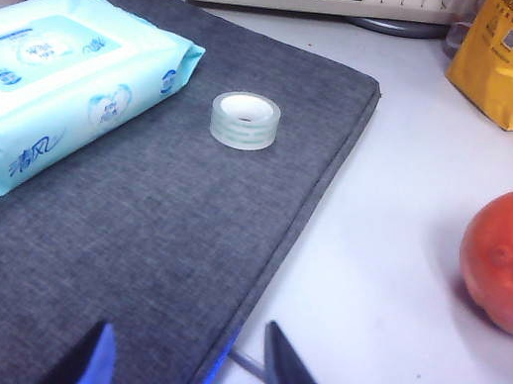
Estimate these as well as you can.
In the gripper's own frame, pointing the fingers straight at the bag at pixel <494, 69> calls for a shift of 235 mm right and 52 mm down.
